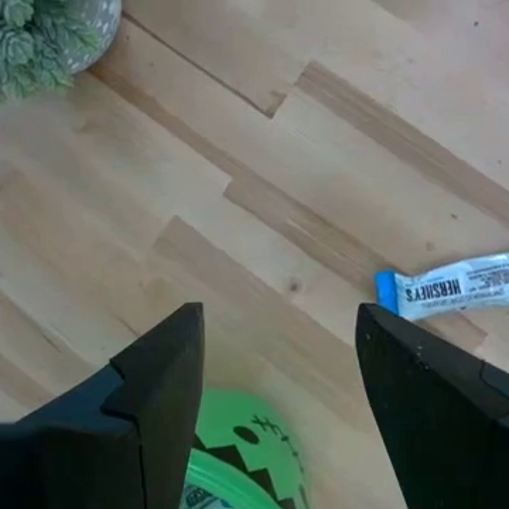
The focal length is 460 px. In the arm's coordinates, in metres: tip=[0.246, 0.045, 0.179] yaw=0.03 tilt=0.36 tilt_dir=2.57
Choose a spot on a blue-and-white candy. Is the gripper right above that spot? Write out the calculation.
Blue-and-white candy: pixel (461, 284)
Where the gripper would land: (356, 236)
Error right in the image ≈ 0.060 m
Error up in the image ≈ -0.025 m
Image right, in the arm's axes = (cos(yaw), sin(yaw)) = (cos(0.03), sin(0.03)) = (1.000, 0.030)
Image up, in the arm's axes = (-sin(yaw), cos(yaw)) = (-0.030, 1.000)
Move = error right * image right + error up * image up = 0.060 * (1.000, 0.030) + (-0.025) * (-0.030, 1.000) = (0.061, -0.023) m
Target = tip + move = (0.246, 0.045) + (0.061, -0.023) = (0.307, 0.022) m
Distance to move = sqrt(0.061^2 + (-0.023)^2) = 0.065 m
Lined up (within 0.02 m)? 0.065 >= 0.02, so no
